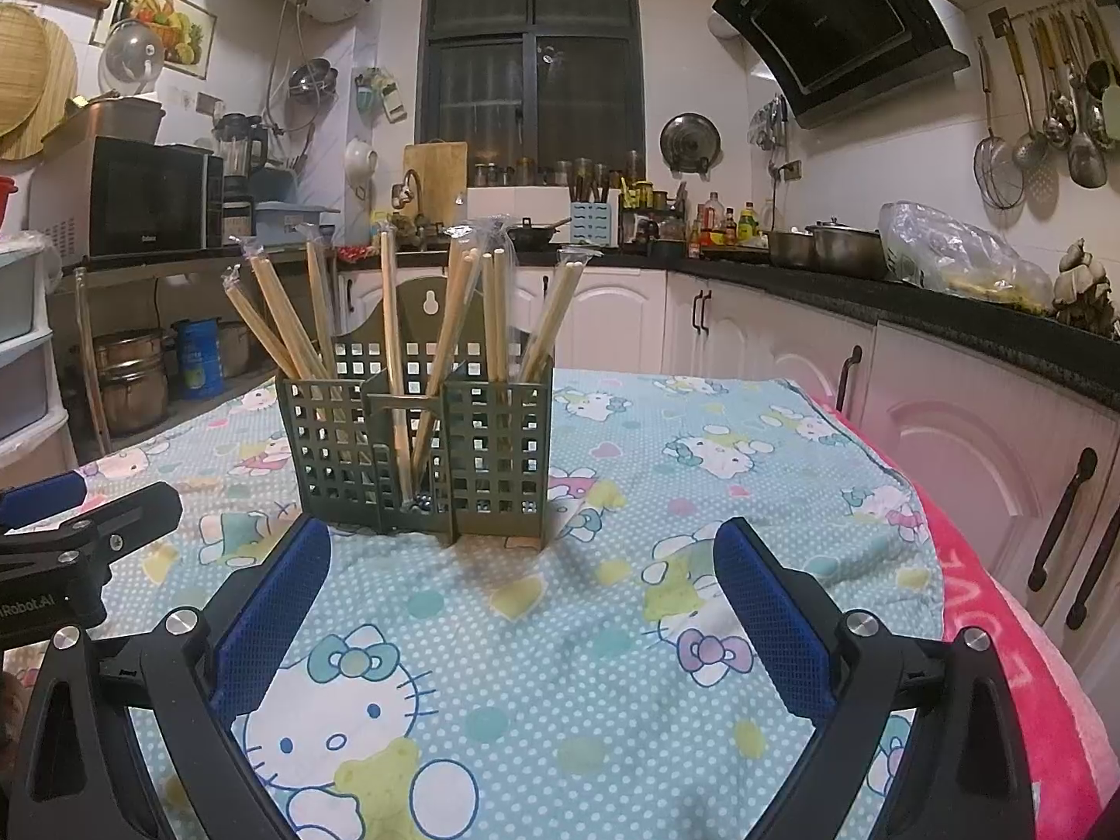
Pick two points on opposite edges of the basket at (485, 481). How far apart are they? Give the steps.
True size: about 17.5 cm
Edges: (406, 529), (420, 279)
Apparent size = sqrt((420 - 406)^2 + (529 - 279)^2) = 250 px
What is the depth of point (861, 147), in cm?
107.5
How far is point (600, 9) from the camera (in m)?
1.913
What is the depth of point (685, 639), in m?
0.203
